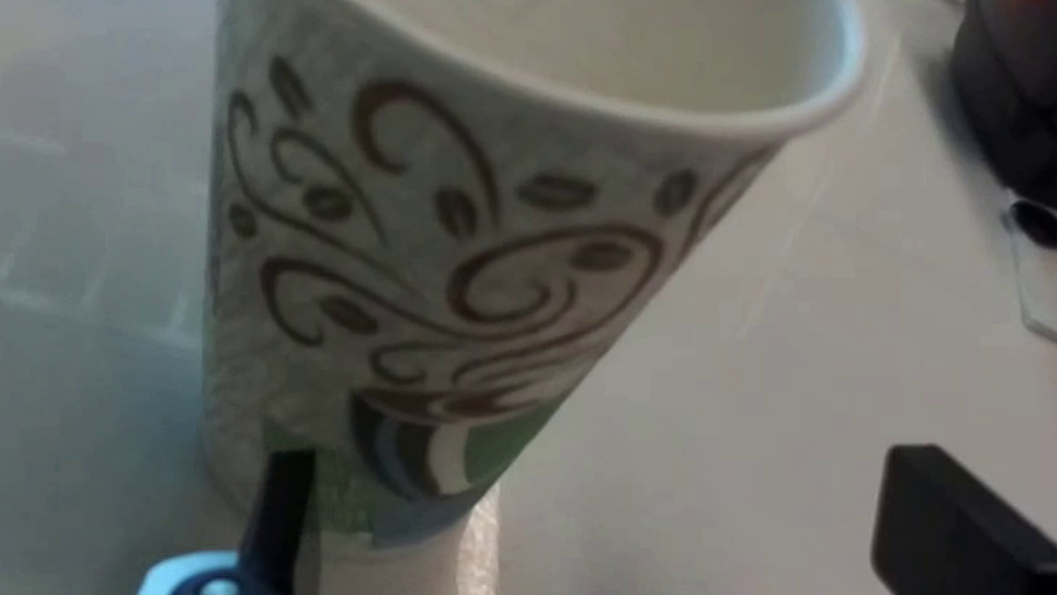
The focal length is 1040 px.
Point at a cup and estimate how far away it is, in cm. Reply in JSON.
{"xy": [543, 33], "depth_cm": 18.0}
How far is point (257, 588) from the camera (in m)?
0.116
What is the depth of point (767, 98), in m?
0.149
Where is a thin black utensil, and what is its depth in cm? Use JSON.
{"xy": [1034, 217], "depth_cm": 35.5}
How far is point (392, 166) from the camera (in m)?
0.117
